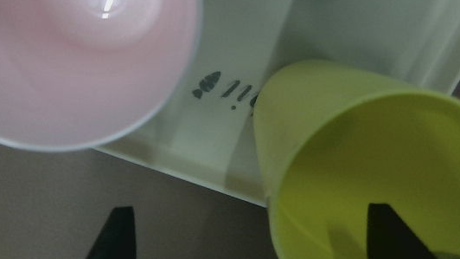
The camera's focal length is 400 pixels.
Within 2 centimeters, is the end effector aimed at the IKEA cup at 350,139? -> Nope.
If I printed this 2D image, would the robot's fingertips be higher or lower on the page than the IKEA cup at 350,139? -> Lower.
